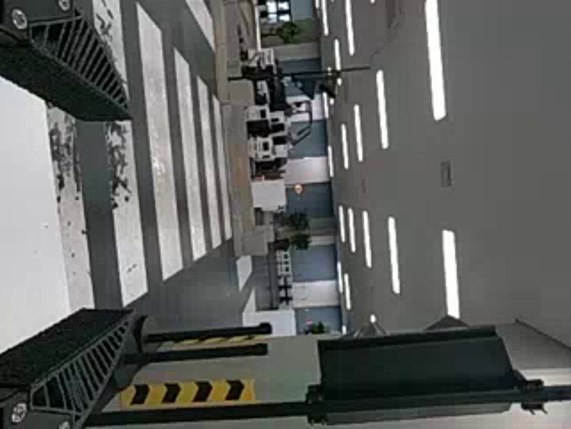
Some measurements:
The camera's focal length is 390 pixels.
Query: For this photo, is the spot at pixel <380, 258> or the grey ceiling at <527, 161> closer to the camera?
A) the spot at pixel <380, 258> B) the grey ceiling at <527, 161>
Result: B
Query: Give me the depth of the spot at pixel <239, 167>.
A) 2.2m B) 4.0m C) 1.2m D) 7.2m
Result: D
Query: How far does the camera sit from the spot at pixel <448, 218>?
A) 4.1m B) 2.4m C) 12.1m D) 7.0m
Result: A
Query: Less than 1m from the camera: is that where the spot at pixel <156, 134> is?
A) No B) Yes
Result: A
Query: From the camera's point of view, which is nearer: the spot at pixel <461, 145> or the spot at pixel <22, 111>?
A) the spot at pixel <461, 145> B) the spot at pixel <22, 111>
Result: B
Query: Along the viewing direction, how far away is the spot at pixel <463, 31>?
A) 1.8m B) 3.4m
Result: B
